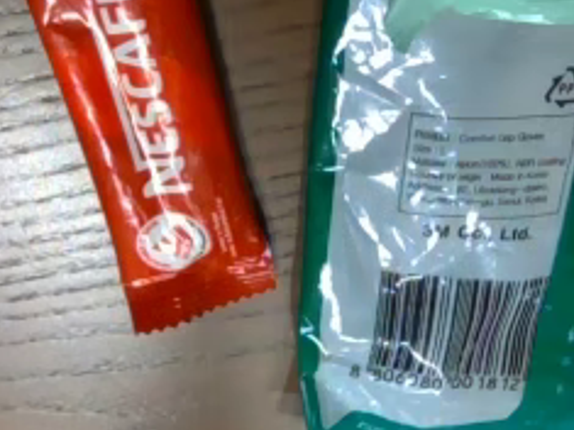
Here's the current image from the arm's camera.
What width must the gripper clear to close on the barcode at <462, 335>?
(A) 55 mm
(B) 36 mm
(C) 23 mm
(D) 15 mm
B
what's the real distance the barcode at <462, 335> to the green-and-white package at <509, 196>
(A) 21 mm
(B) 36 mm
B
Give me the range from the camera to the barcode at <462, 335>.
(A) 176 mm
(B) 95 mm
A
